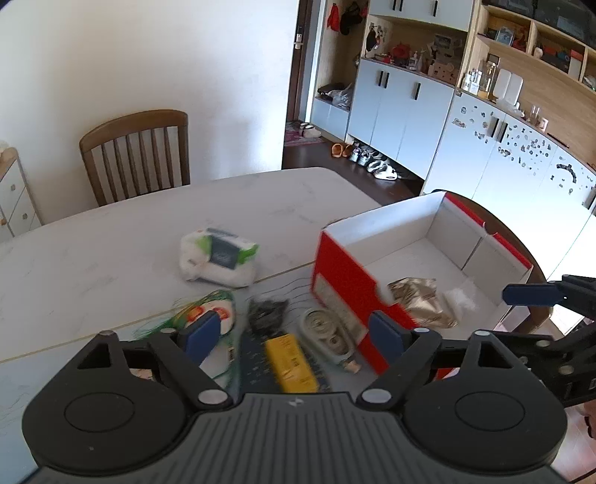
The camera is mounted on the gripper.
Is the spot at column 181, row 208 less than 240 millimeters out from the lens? no
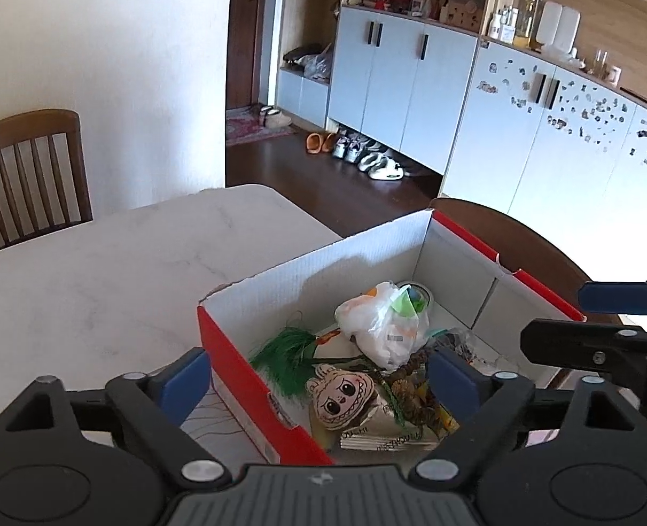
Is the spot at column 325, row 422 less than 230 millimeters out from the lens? no
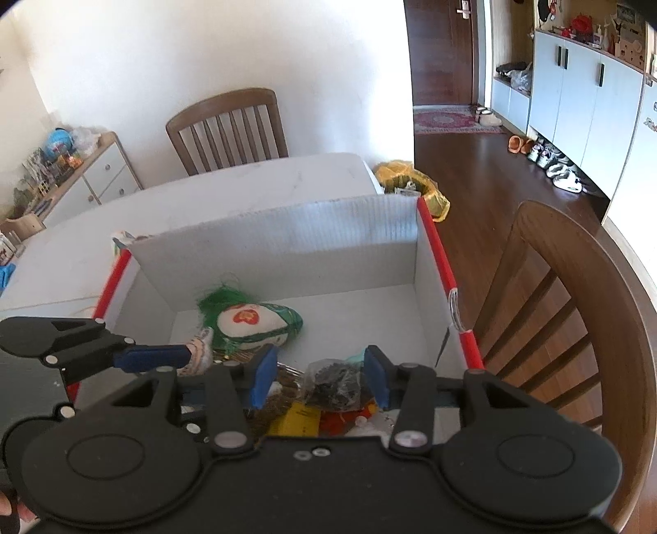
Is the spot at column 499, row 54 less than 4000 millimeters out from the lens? yes
